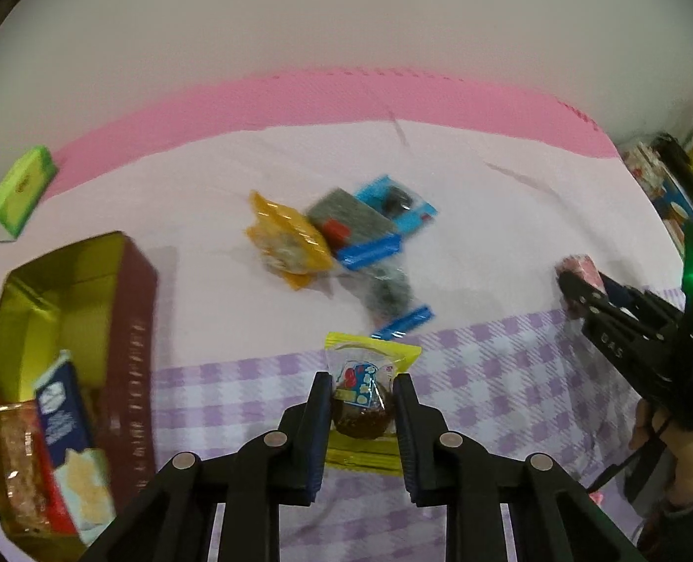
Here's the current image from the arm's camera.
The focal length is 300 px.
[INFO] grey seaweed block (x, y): [350, 223]
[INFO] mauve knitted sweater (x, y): can't see any mauve knitted sweater
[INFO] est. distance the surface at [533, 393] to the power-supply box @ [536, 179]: not visible
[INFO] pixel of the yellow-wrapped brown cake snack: [363, 400]
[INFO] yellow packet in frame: true
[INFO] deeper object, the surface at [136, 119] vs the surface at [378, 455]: the surface at [136, 119]
